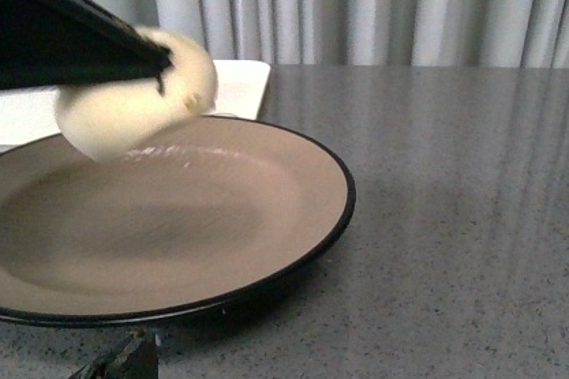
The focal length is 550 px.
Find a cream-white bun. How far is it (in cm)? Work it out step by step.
Location: (105, 119)
Endpoints: (60, 129), (205, 51)
Span in the image = sqrt((205 - 60)^2 + (129 - 51)^2) = 165 px
Real span ≈ 6.3 cm
Distance = focal length * real span / span in the image = 550 * 6.3 / 165 = 21.0 cm
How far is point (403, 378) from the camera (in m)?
0.24
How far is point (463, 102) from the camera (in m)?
0.59
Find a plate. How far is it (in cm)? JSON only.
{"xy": [44, 237], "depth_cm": 29.7}
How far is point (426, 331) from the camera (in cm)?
27.0
